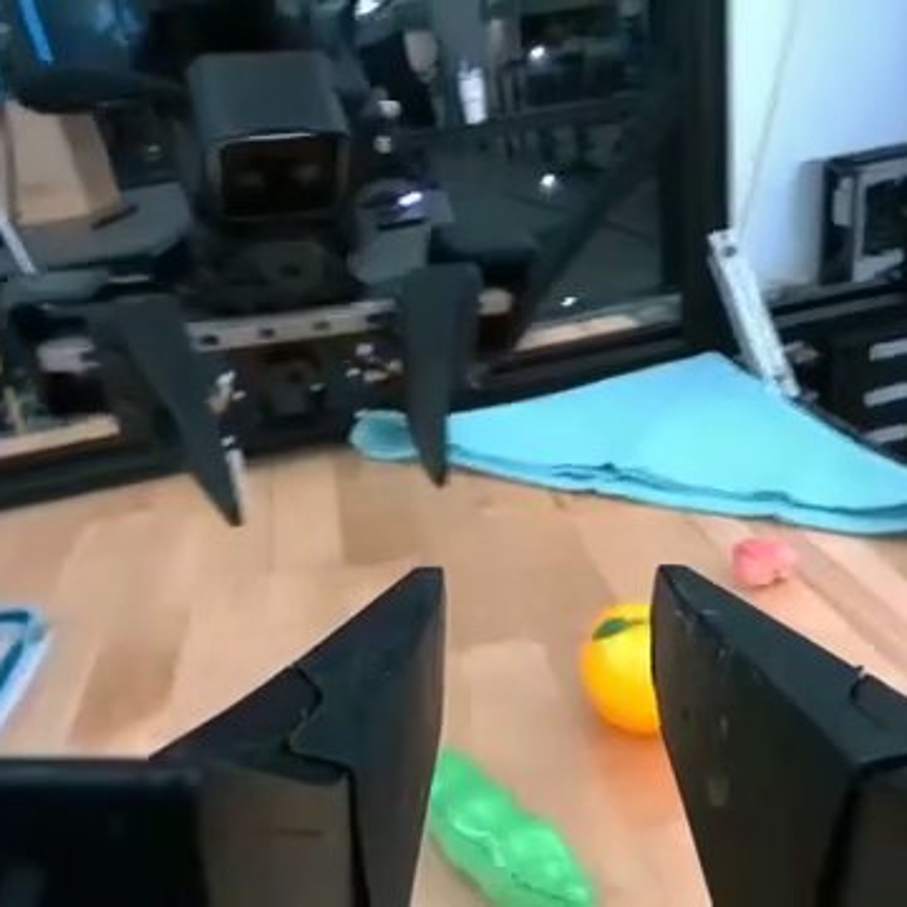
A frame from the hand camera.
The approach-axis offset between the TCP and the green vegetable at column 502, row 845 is 118 millimetres.
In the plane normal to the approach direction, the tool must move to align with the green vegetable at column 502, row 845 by 3 millimetres left and 160 millimetres down.
